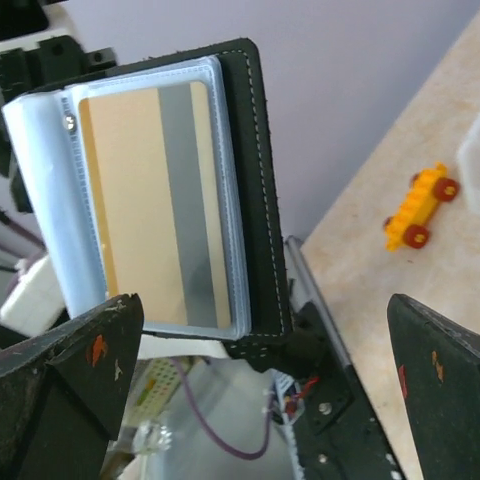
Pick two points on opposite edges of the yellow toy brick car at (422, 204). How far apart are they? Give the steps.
Physical size: about 11.3 cm
Edges: (394, 249), (446, 167)
Apparent size = sqrt((446 - 394)^2 + (249 - 167)^2) = 97 px
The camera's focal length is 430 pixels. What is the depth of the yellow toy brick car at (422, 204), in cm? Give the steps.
Depth = focal length * physical size / apparent size = 430 * 11.3 / 97 = 50.1 cm
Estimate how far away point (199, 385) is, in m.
0.862
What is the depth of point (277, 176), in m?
0.775
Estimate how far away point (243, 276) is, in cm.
15.2
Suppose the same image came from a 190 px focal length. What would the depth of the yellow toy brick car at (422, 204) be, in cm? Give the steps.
Depth = focal length * physical size / apparent size = 190 * 11.3 / 97 = 22.1 cm
